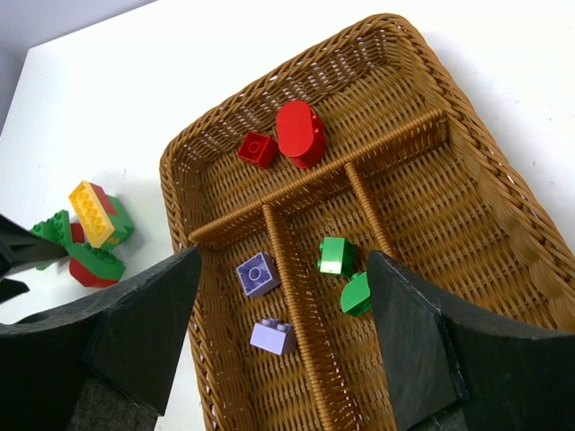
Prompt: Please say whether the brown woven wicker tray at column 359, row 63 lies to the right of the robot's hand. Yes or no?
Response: yes

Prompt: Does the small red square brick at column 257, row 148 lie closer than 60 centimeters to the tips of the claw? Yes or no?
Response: yes

